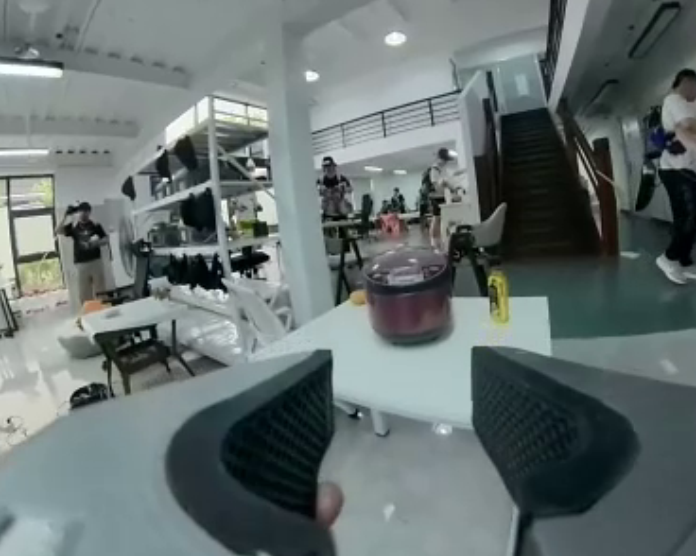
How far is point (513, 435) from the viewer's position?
0.244 ft

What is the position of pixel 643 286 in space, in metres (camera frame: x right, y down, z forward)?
(2.204, 0.202, 1.515)

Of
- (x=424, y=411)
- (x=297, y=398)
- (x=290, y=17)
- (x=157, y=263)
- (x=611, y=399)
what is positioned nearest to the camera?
(x=611, y=399)

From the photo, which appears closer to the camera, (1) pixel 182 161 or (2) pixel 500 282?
(2) pixel 500 282

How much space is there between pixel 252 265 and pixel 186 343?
46.56 inches

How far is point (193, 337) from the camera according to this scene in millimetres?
2685

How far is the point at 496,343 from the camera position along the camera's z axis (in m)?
0.684

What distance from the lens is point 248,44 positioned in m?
1.880

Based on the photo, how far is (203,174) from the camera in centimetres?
182.8

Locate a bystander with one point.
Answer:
(683, 180)

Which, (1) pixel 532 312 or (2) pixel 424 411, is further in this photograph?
(1) pixel 532 312

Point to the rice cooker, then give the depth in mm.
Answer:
(409,299), 687 mm

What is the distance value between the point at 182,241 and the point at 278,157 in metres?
1.128

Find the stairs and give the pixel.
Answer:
(545, 180)

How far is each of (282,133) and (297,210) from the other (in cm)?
56.0

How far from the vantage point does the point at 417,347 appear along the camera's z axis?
0.774 metres

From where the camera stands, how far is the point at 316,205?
2.061m

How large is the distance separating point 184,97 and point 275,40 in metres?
1.720

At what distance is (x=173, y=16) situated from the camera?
1.519 meters

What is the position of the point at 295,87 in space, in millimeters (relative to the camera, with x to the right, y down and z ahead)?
(-427, -1357, 1789)
